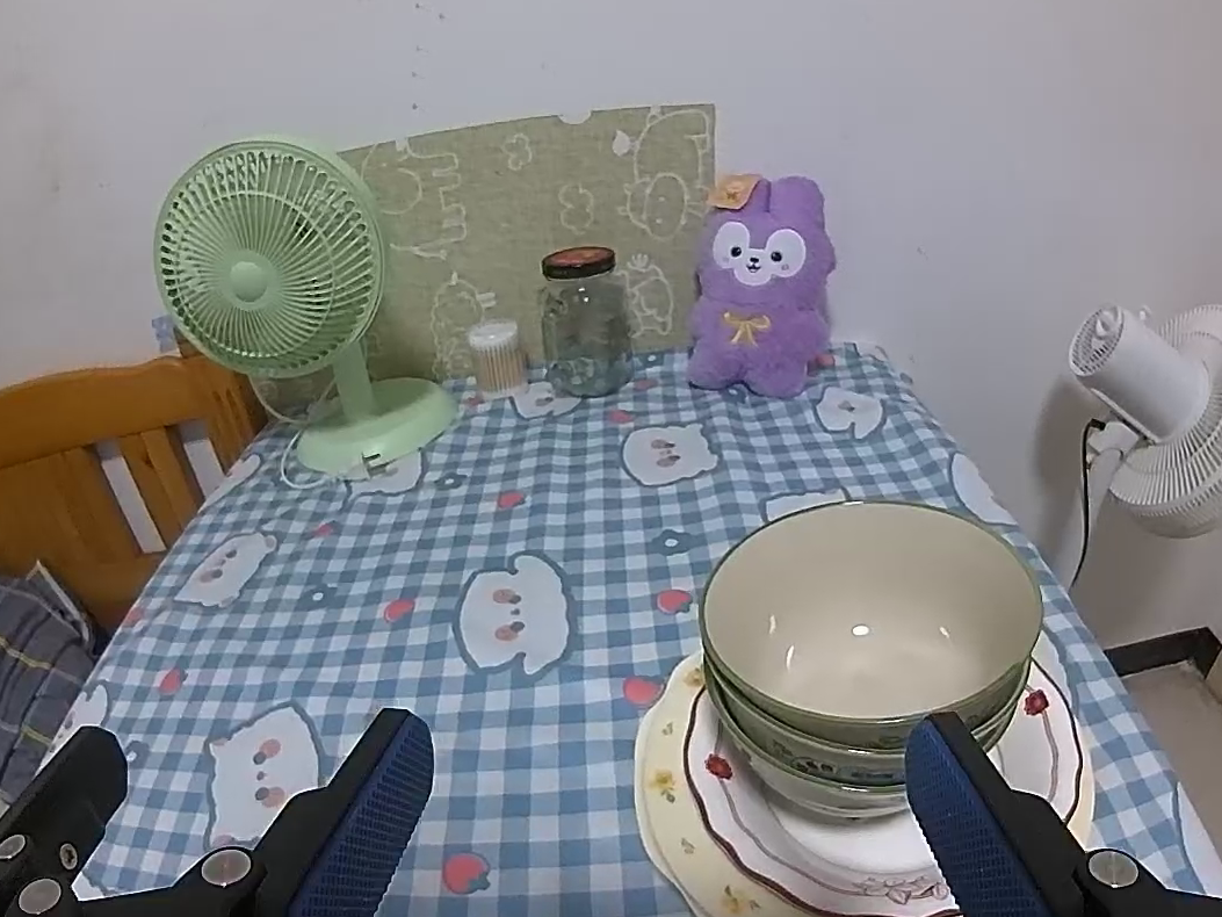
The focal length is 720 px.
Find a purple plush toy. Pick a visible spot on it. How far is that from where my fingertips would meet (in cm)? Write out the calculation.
Where the fingertips would meet: at (672, 728), depth ~ 12.9 cm
Purple plush toy: at (759, 318), depth ~ 64.8 cm
Forward = object depth - fingertip depth = 64.8 - 12.9 = 51.9 cm
Right of the fingertips ~ 8.6 cm
Down from the fingertips ~ -23.6 cm
Distance = sqrt(forward**2 + right**2 + down**2) = sqrt(51.9**2 + 8.6**2 + (-23.6)**2) = 57.7 cm
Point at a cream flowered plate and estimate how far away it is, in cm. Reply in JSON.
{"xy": [732, 904], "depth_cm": 24.6}
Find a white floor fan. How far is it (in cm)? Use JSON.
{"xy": [1197, 391], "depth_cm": 61.8}
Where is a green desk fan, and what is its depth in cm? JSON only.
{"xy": [268, 235], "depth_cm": 45.1}
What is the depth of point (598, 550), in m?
0.503
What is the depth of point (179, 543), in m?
0.545
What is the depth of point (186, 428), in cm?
76.0
